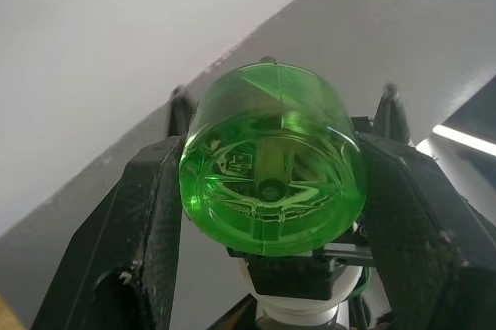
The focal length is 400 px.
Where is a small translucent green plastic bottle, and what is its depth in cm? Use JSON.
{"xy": [271, 170], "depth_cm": 9.0}
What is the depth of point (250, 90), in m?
0.100
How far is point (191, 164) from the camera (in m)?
0.092
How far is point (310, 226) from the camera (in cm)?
9.3
